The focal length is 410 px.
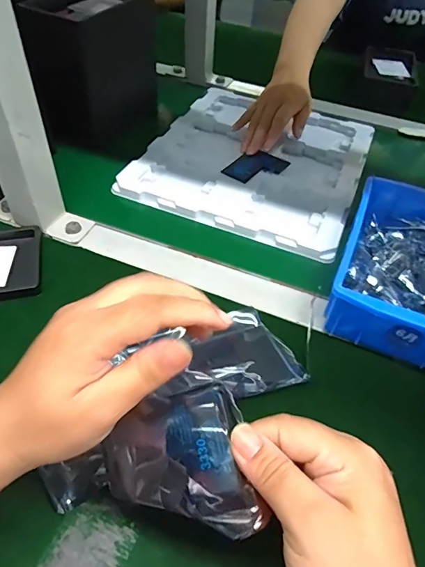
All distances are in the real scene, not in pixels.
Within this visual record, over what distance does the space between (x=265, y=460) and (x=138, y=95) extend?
573mm

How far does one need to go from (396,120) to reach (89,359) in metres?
0.700

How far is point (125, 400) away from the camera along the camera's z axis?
7.60 inches

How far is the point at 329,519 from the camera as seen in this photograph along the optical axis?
165 millimetres

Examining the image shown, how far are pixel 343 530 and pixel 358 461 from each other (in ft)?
0.101

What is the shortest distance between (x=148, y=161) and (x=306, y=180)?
21.0 cm

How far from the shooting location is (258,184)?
0.528 meters

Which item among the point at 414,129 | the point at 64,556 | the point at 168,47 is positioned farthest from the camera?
the point at 168,47

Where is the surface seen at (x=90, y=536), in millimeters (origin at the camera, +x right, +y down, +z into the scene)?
(-78, 162, 263)

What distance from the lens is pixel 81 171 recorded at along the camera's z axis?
58.1cm

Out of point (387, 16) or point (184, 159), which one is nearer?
point (184, 159)

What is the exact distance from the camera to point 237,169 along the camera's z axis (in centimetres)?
53.7

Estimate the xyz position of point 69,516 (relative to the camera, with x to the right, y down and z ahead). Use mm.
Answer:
(-94, 153, 269)

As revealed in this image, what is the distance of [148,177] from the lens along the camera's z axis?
1.732 feet

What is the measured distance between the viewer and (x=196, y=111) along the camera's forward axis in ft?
2.128

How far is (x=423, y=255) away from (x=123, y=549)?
359 millimetres

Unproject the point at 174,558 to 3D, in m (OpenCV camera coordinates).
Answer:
(-0.024, 0.173, 0.257)

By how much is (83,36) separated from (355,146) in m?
0.398

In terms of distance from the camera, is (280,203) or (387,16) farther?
(387,16)

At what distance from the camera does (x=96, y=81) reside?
0.517 m

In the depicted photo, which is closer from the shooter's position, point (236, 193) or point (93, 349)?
point (93, 349)

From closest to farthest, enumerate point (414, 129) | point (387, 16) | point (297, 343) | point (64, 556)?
point (64, 556) < point (297, 343) < point (414, 129) < point (387, 16)

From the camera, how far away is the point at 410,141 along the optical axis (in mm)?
665
